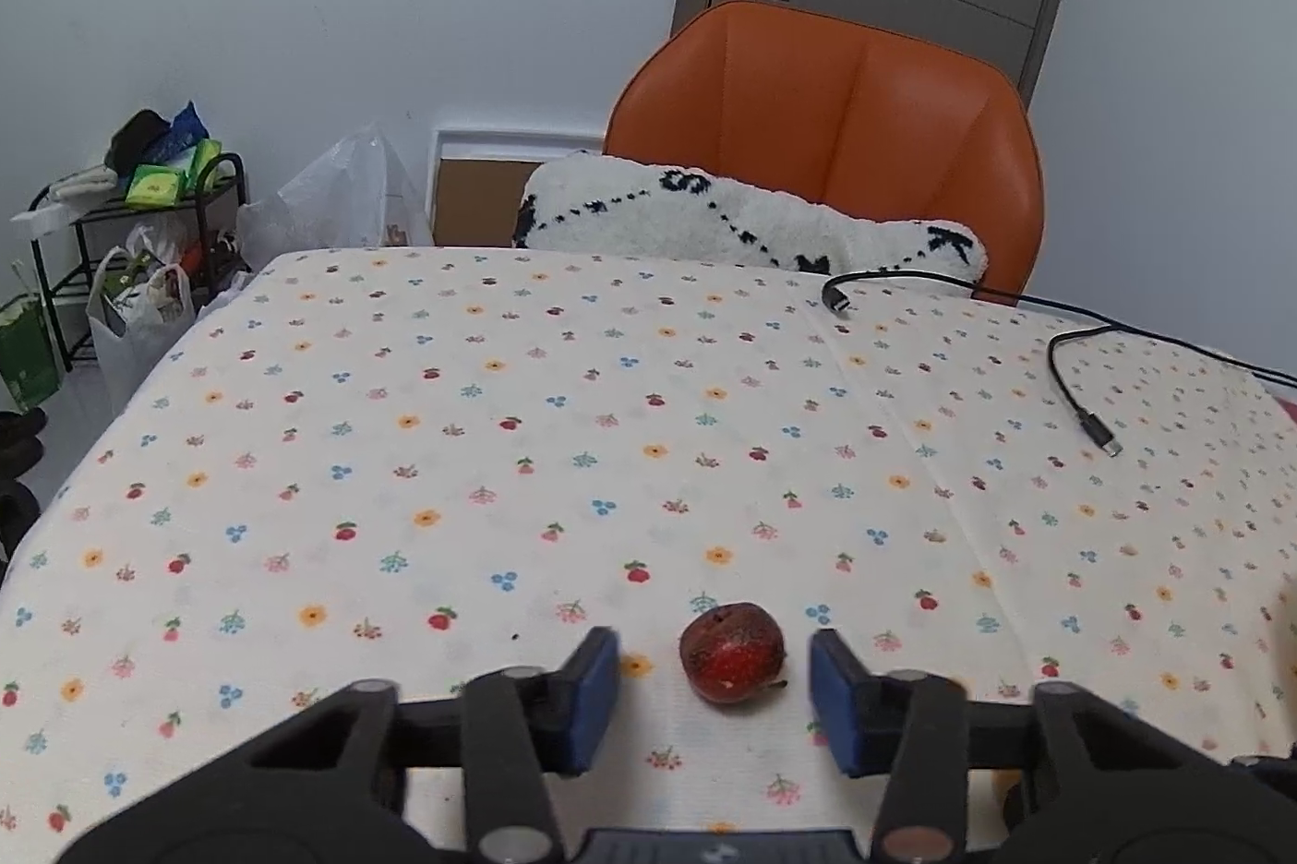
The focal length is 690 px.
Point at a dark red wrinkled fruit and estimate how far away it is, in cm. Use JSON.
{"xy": [733, 652], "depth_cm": 15.7}
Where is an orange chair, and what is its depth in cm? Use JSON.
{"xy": [845, 114], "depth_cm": 70.3}
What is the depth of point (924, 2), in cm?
125.2
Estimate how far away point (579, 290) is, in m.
0.326
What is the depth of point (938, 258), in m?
0.639
